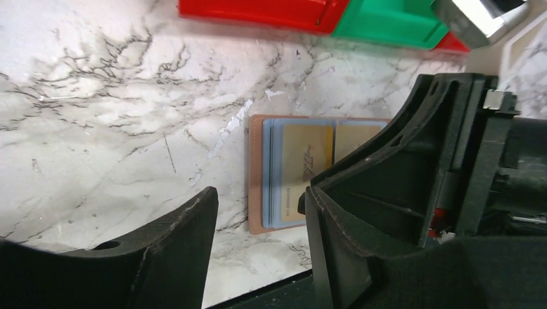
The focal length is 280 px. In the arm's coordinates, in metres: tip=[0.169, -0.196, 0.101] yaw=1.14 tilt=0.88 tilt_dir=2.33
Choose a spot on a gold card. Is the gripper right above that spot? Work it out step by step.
Gold card: pixel (306, 138)
Going straight down, the gripper lands at: (221, 172)
Error right in the picture: about 0.074 m
Error up in the picture: about 0.028 m
Picture right, in the arm's axes = (cos(yaw), sin(yaw)) = (cos(1.14), sin(1.14)) = (0.418, 0.909)
Picture up, in the arm's axes = (-sin(yaw), cos(yaw)) = (-0.909, 0.418)
Move = error right * picture right + error up * picture up = 0.074 * (0.418, 0.909) + 0.028 * (-0.909, 0.418) = (0.005, 0.079) m
New position = tip + move = (0.169, -0.196) + (0.005, 0.079) = (0.174, -0.117) m
Length of the move = sqrt(0.005^2 + 0.079^2) = 0.079 m
Lined up (within 0.02 m)? 0.079 >= 0.02, so no
